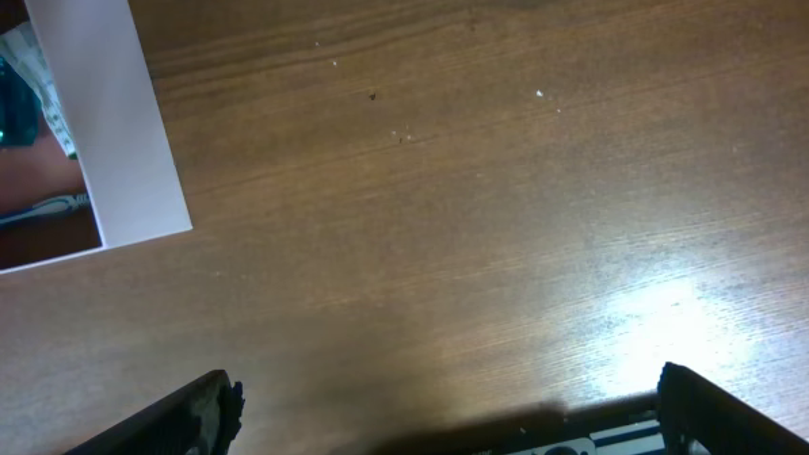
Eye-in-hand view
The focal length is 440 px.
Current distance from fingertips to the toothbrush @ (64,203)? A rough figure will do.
Something like 0.38 m.
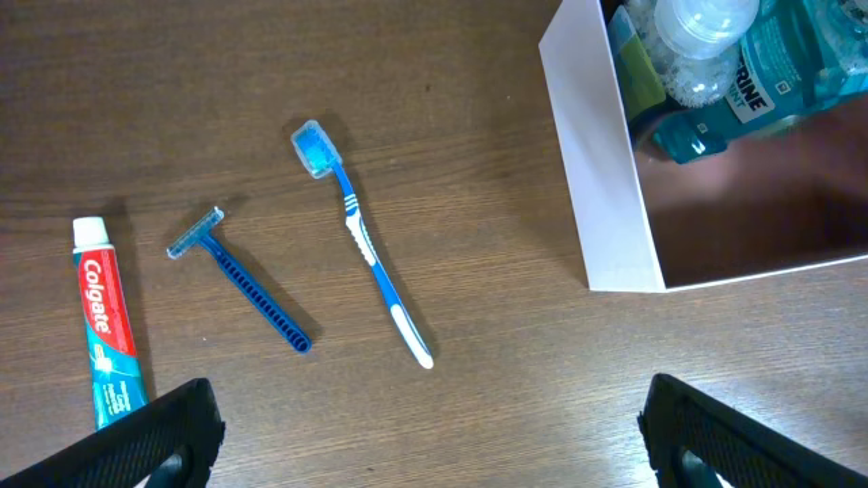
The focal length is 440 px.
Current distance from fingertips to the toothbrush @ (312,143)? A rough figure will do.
Something like 0.25 m.
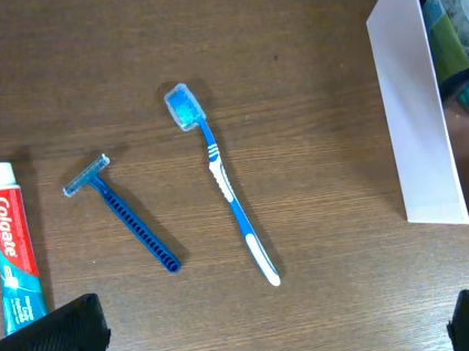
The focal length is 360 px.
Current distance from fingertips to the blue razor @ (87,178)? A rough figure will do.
Something like 0.26 m.
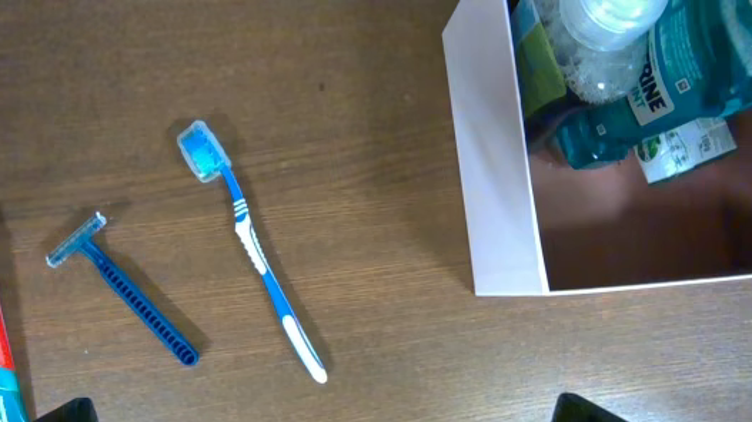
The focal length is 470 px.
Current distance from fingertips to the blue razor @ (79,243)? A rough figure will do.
Something like 0.26 m.
